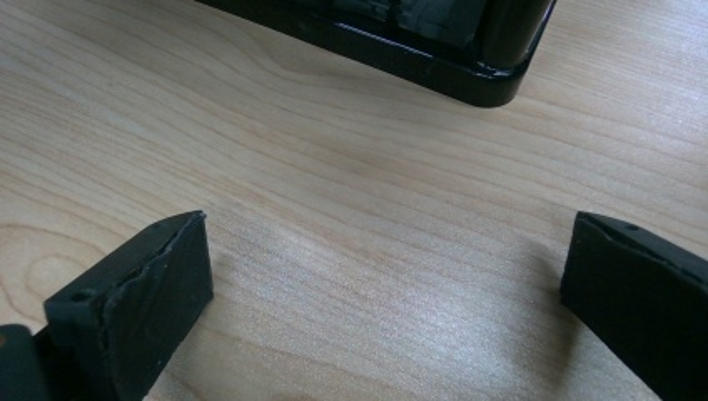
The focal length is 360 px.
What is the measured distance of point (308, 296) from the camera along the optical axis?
94 millimetres

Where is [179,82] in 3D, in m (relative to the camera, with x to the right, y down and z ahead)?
(-0.062, -0.042, 0.128)

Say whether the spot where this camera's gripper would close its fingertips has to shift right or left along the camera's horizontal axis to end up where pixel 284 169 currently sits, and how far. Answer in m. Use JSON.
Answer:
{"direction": "left", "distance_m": 0.030}

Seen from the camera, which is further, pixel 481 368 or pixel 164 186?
pixel 164 186

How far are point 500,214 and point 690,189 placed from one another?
5.9 cm

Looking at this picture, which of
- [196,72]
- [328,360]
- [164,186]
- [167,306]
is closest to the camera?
[167,306]

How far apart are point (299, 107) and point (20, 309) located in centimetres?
9.5

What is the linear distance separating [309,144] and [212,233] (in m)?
0.040

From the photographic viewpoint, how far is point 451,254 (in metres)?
0.099

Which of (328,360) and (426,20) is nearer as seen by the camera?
(328,360)

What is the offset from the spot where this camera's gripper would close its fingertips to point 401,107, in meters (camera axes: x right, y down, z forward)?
(0.007, -0.038, 0.010)

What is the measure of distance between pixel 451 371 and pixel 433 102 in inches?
3.27

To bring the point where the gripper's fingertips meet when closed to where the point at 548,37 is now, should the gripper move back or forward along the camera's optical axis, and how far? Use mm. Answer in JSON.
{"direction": "forward", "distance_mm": 26}

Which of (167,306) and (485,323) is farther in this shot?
(485,323)

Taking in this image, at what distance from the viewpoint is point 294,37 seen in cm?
13.8

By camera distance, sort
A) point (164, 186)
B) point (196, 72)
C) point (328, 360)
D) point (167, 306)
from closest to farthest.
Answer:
1. point (167, 306)
2. point (328, 360)
3. point (164, 186)
4. point (196, 72)

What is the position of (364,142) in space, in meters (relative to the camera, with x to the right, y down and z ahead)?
(0.004, -0.018, 0.116)

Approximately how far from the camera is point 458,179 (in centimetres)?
11.0

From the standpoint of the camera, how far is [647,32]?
0.139 meters

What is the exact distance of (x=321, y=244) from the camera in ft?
0.330

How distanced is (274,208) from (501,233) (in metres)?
0.065

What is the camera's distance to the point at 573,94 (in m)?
0.125

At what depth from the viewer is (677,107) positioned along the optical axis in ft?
0.402

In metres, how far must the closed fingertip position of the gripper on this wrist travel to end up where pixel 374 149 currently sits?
0.023

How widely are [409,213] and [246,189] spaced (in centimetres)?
4.9

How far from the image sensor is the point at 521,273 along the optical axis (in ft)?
0.318

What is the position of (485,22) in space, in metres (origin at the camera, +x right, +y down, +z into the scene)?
(0.039, -0.053, 0.108)
